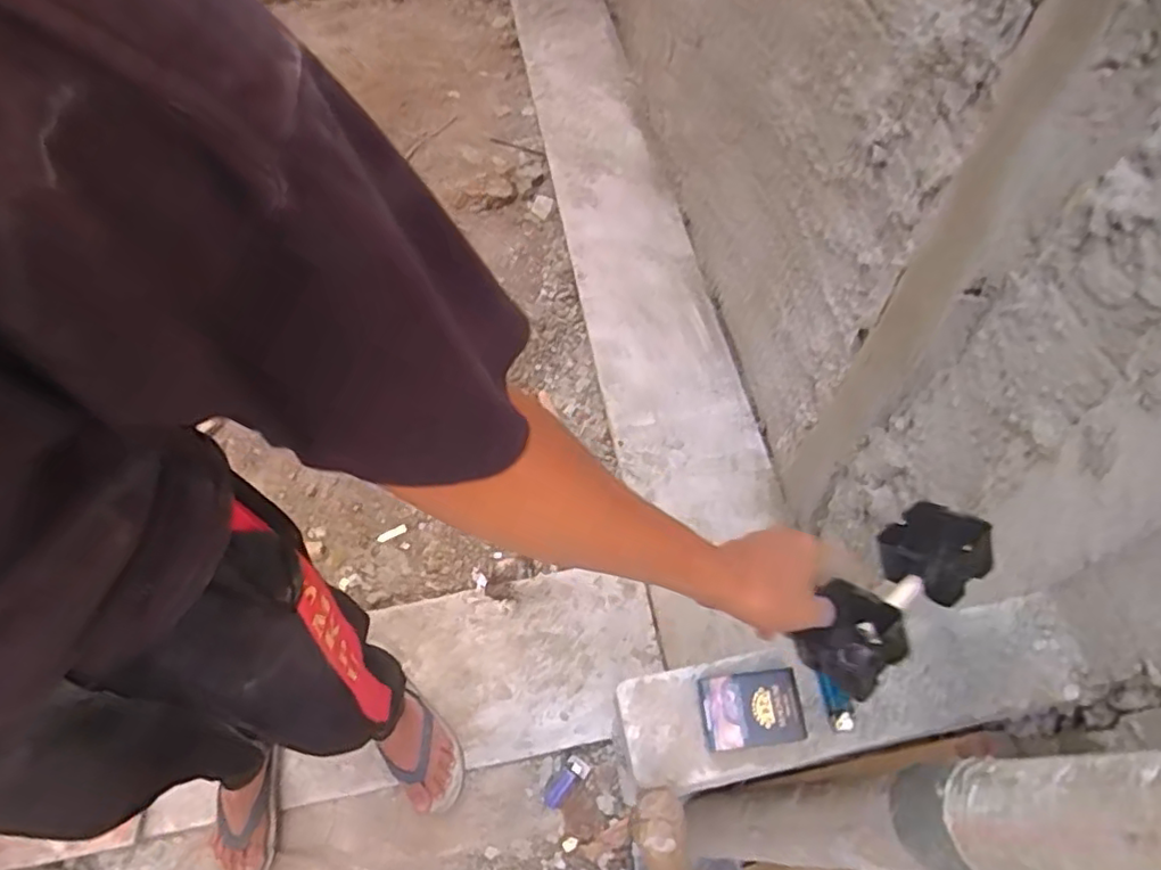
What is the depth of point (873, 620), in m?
0.516
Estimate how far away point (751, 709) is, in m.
0.608
